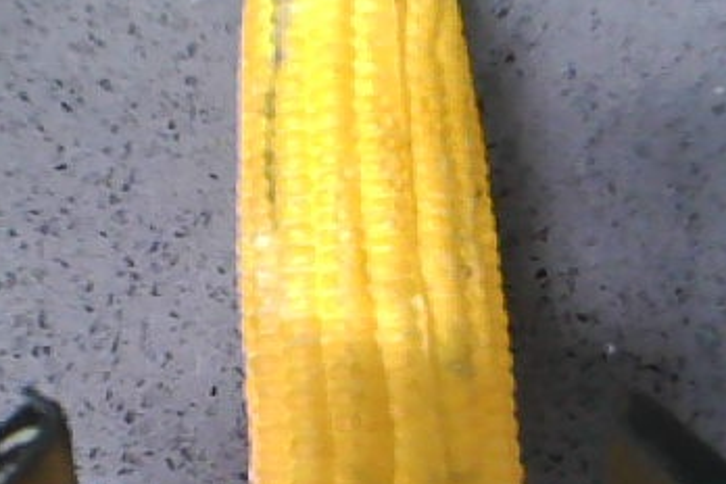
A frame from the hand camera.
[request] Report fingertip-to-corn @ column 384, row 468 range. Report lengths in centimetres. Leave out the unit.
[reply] 5.7
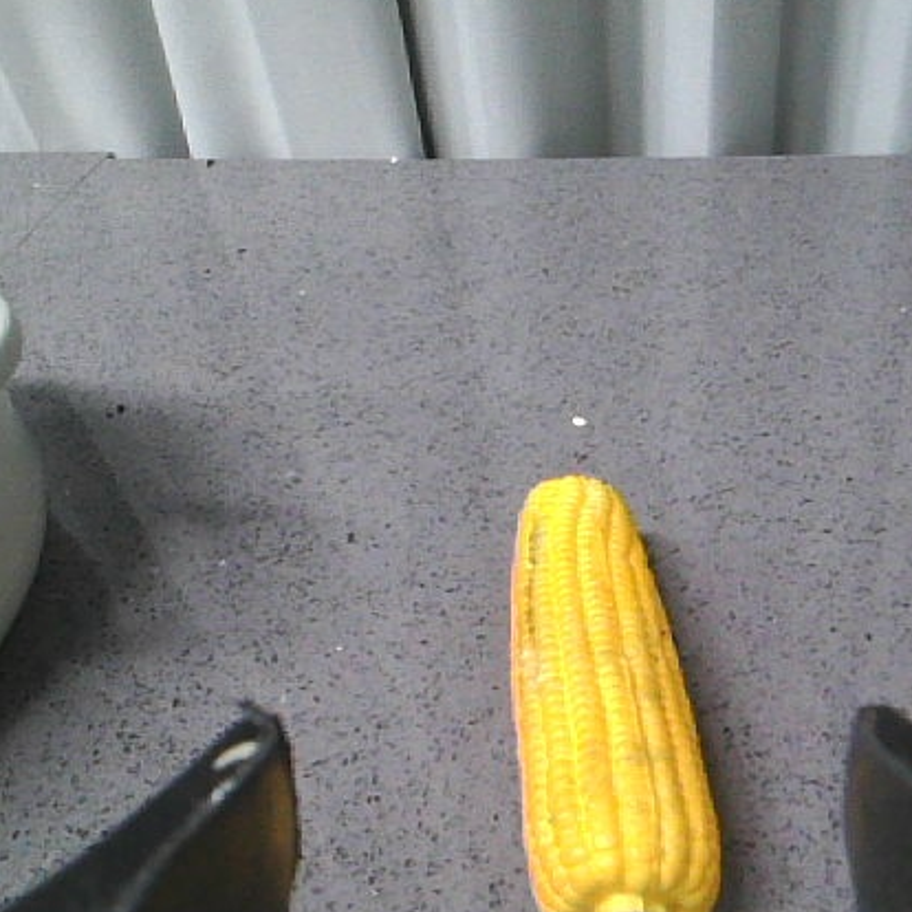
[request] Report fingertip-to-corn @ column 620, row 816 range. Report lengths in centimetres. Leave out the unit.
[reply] 15.4
